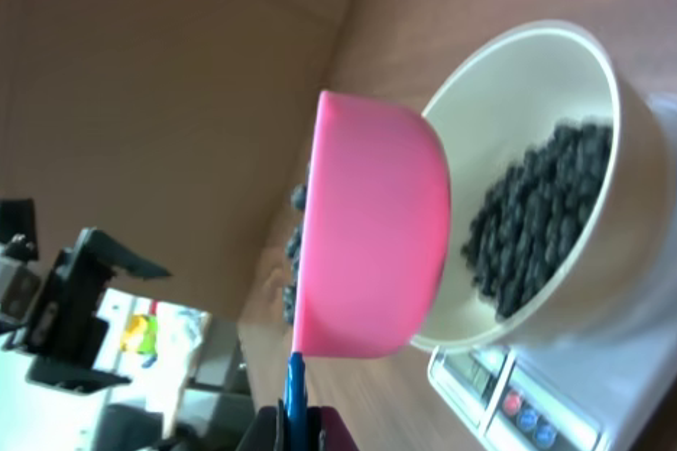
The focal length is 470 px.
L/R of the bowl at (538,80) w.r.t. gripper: right
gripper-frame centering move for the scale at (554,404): 138mm right, then 107mm down
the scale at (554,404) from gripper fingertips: 215mm
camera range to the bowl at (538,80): 254mm
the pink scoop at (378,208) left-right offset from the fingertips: 18mm right
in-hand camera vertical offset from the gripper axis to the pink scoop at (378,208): 36mm up
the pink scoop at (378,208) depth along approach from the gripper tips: 32mm
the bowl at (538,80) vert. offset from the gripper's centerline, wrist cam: 54mm up
